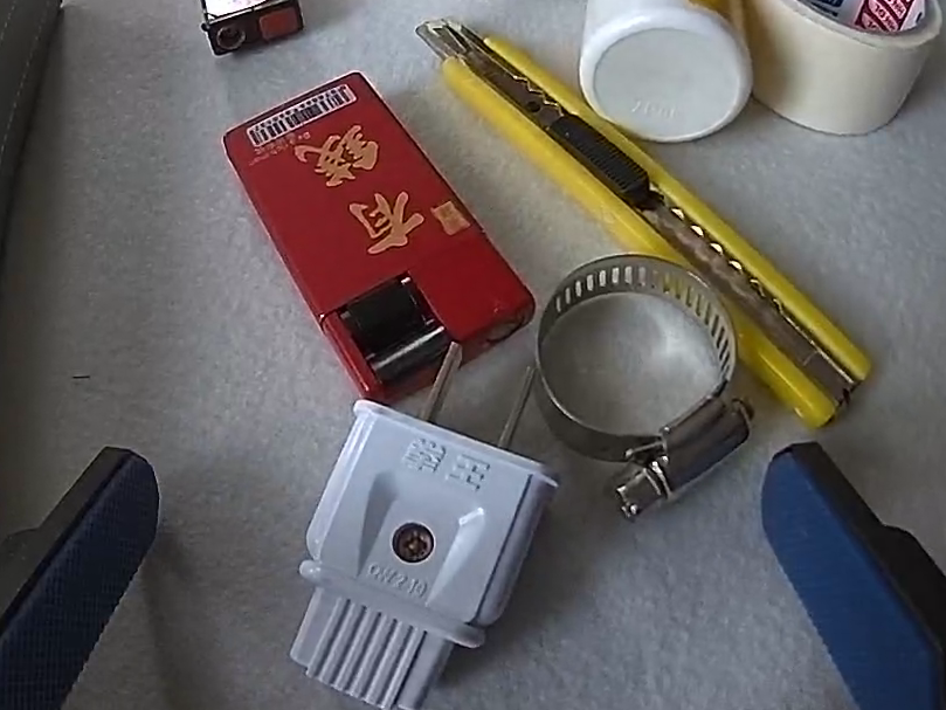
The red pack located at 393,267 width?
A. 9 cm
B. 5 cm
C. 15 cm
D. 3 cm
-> D. 3 cm
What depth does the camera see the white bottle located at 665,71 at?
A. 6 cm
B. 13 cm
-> B. 13 cm
